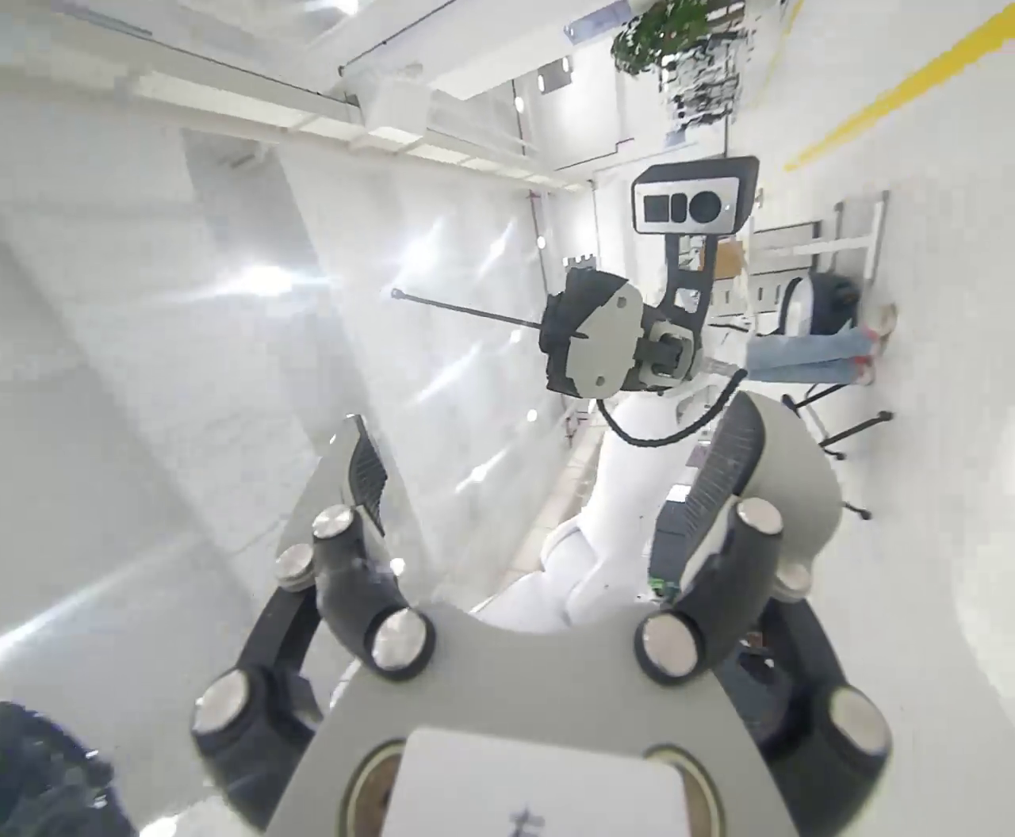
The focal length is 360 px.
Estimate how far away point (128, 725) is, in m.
3.10
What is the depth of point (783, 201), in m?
3.75
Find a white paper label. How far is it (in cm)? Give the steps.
Position in the image: (460, 783)
Edges: (396, 782), (682, 782)
Size in the image = 682 - 396 = 286 px
Actual size ≈ 3.7 cm
Distance from the camera = focal length × actual size / size in the image = 360 × 3.7 / 286 = 4.7 cm
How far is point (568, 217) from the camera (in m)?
7.78
